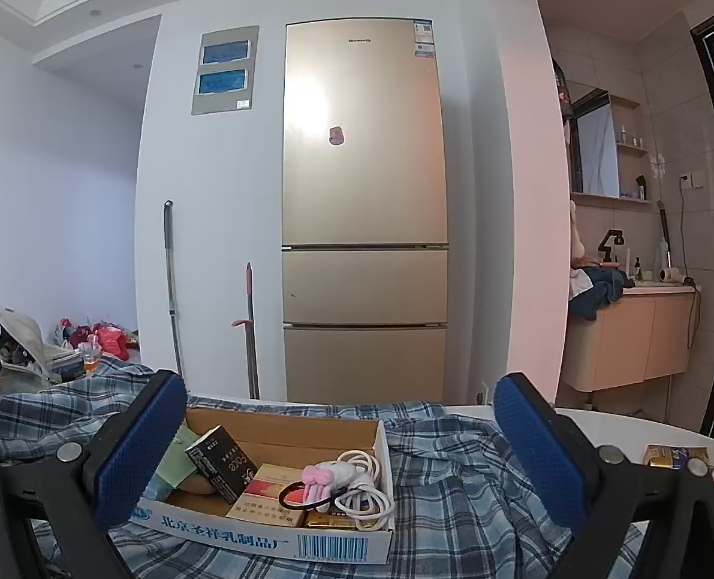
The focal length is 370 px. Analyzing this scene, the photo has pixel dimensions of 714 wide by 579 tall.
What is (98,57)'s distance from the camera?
181.4 cm

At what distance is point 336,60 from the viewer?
3.472 ft

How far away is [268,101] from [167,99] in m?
0.588

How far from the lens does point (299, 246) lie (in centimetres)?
113.3

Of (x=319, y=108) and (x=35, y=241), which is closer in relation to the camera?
(x=319, y=108)

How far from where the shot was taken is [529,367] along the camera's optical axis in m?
1.232

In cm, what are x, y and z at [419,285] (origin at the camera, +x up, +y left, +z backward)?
(1.2, -19.3, -113.3)

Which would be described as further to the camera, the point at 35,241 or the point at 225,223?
the point at 35,241

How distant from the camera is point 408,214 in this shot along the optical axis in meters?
1.113

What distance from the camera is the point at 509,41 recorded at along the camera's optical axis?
1.093m

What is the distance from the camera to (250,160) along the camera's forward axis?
1.606 meters

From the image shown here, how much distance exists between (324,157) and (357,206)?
19.0 cm

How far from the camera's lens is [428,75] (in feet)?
3.475

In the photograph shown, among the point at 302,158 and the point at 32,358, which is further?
the point at 302,158

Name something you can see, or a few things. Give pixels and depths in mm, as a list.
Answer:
- white table (609, 421): 404 mm
- gold fridge (361, 220): 1118 mm
- shallow cardboard box (277, 533): 211 mm
- crumpled blue plaid shirt (460, 521): 260 mm

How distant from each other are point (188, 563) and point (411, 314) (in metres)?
0.998

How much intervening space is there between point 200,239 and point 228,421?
4.764 feet

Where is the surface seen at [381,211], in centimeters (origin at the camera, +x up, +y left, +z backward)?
(24.0, -7.6, -111.3)
